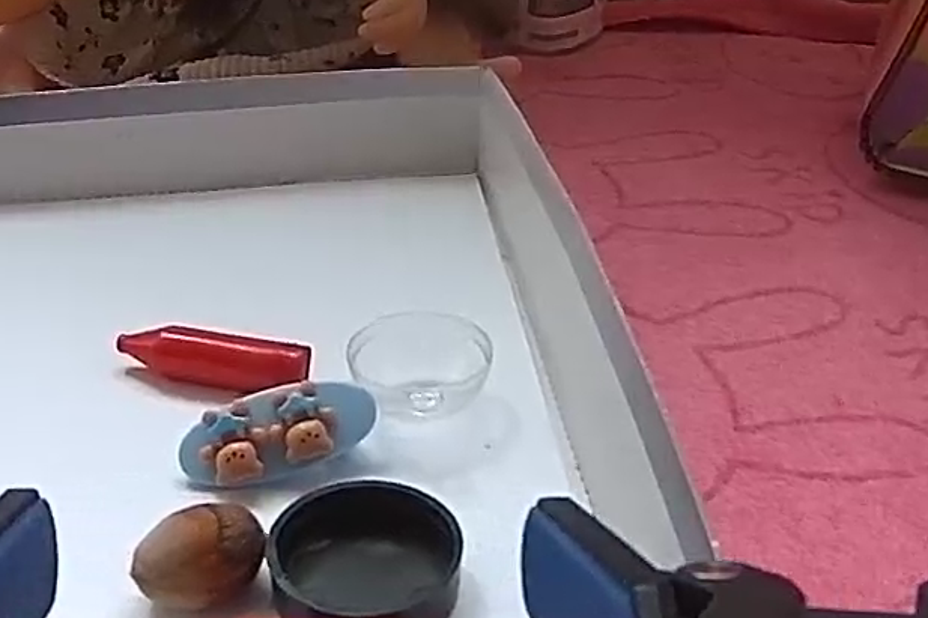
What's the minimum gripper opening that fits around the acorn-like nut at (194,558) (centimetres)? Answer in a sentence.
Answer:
The breadth of the acorn-like nut at (194,558) is about 2 centimetres.
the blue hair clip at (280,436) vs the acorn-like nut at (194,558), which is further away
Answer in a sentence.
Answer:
From the camera's viewpoint, the farther of the blue hair clip at (280,436) and the acorn-like nut at (194,558) is the blue hair clip.
